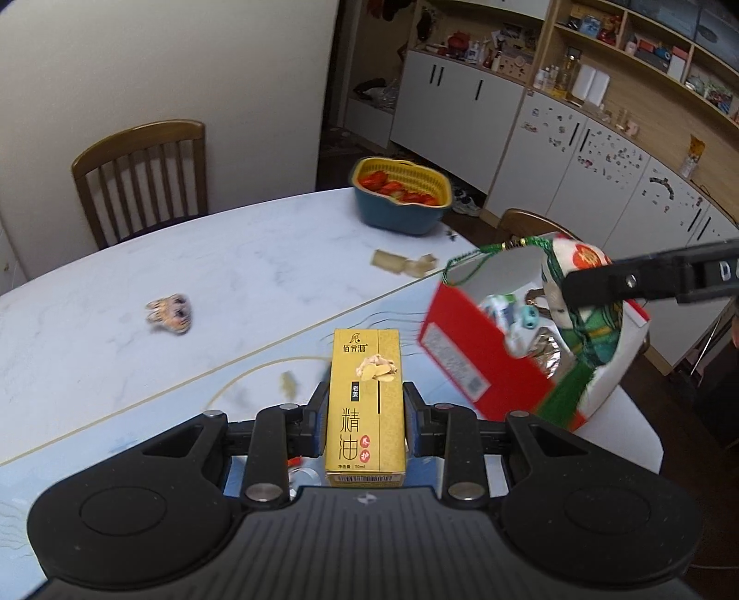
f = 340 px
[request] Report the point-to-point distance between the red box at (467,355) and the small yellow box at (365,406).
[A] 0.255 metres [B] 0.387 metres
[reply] A
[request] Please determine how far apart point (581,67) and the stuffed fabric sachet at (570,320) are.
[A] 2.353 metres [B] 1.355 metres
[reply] A
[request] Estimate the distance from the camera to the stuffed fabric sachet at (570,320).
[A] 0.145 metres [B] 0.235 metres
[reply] A
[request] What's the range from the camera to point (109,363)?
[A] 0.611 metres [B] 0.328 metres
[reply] B
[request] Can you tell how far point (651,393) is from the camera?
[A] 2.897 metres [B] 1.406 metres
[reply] B
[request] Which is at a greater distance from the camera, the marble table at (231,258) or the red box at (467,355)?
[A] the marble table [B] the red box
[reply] A
